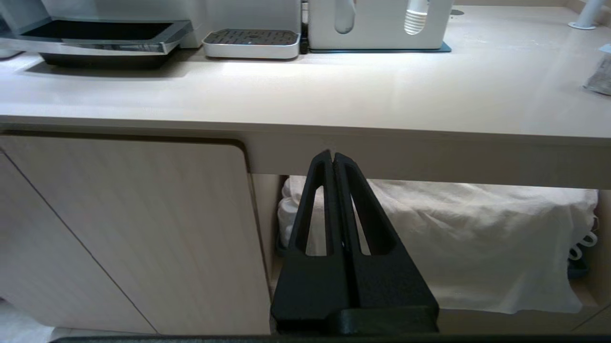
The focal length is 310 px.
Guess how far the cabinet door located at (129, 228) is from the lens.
635 mm or so.

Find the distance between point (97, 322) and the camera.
That's 1025 mm.

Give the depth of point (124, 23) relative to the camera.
The depth is 605 mm.

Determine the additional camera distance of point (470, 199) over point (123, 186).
That's about 213 mm.

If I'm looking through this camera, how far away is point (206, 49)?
Looks like 608 mm.

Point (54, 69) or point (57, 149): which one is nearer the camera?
That's point (57, 149).

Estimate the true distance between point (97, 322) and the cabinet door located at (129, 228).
My estimate is 638 mm.

